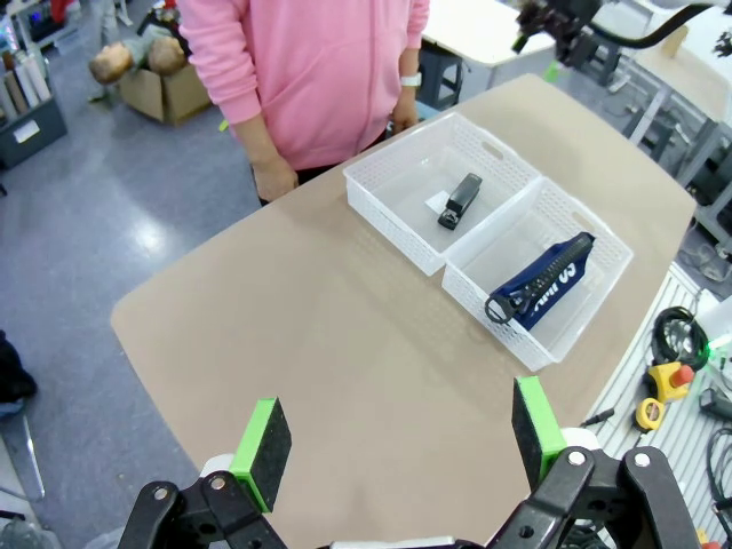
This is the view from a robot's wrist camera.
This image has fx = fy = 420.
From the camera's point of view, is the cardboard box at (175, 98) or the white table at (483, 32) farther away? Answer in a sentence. Given the white table at (483, 32) and the cardboard box at (175, 98), the farther one from the lens is the cardboard box.
